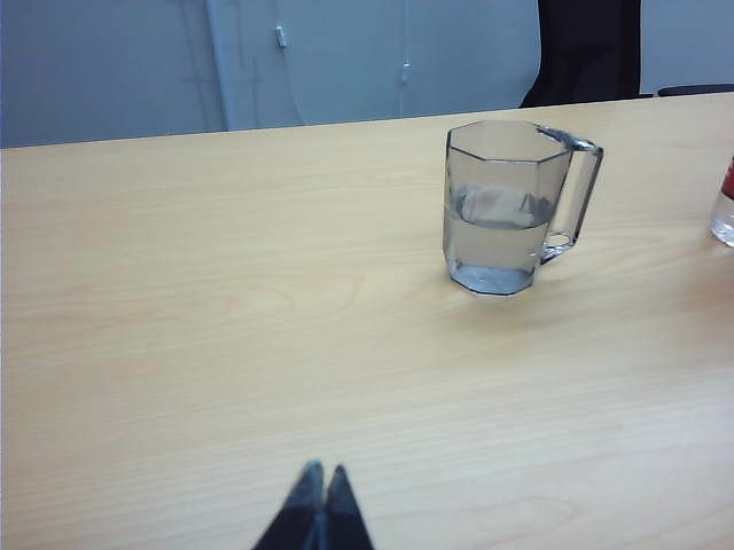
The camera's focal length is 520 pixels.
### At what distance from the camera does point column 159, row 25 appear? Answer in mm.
about 1591 mm

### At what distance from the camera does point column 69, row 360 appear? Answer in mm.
about 317 mm

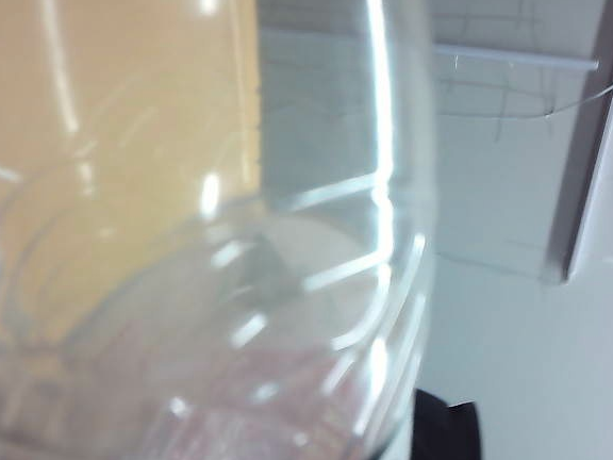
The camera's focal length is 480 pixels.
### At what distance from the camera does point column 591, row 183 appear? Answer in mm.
about 1448 mm

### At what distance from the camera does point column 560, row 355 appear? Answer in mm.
about 1546 mm

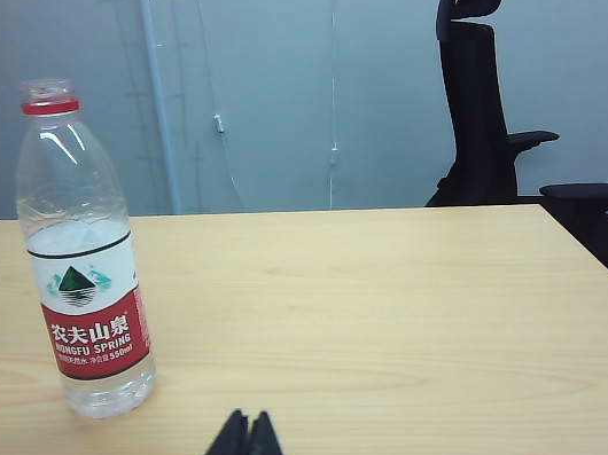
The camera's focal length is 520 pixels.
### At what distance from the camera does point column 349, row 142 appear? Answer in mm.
about 1871 mm

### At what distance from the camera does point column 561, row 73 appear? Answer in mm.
about 1738 mm

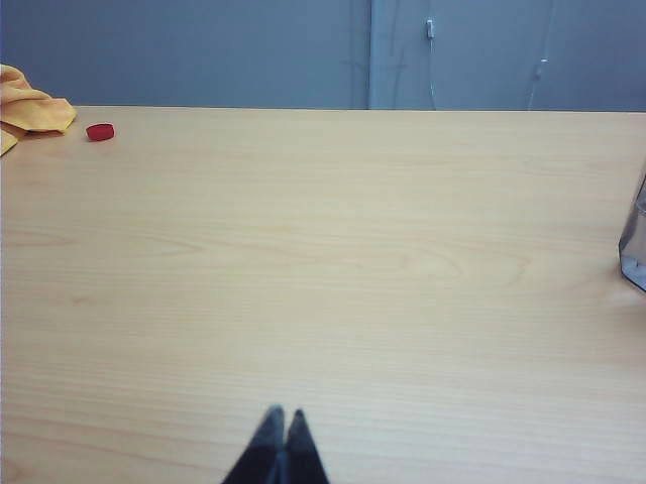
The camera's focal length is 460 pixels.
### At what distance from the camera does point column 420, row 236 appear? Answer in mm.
about 395 mm

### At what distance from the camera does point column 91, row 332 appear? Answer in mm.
about 306 mm

